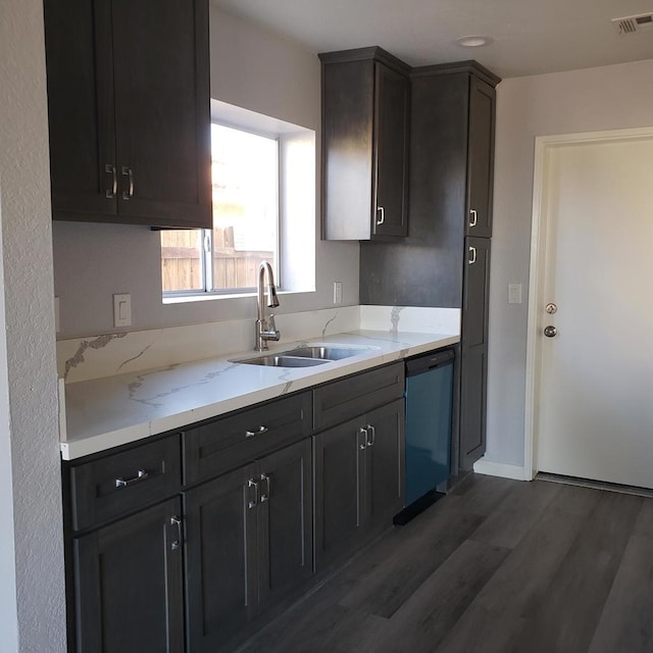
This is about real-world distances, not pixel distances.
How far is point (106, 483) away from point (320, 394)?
1.05m

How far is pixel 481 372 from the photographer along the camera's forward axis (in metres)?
4.12

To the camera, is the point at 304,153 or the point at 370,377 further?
the point at 304,153

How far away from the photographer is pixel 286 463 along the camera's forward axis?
8.04 ft

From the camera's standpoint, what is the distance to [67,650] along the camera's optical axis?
168cm

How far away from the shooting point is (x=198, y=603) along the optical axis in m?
2.06

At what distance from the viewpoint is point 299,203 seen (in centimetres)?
370

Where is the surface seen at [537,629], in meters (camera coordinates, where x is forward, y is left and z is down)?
(2.52, -0.75, 1.08)

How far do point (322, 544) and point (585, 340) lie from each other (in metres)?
2.10

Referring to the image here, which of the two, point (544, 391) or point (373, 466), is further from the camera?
point (544, 391)

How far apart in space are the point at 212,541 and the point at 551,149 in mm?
2977

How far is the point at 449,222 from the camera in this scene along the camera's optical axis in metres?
3.83

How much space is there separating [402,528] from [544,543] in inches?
25.7

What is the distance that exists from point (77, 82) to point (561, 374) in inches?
122

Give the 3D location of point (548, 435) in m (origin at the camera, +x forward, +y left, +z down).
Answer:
(4.17, -1.31, 0.64)

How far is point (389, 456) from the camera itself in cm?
322

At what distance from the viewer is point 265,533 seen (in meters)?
2.36

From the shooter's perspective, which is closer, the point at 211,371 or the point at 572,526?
the point at 211,371

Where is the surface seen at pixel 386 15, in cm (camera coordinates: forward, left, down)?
(297, -25, -131)

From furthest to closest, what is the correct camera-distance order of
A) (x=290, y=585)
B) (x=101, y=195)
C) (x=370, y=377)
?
1. (x=370, y=377)
2. (x=290, y=585)
3. (x=101, y=195)

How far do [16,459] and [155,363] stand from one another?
117cm

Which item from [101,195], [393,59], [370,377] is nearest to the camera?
[101,195]

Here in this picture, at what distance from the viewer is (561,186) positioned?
400 cm
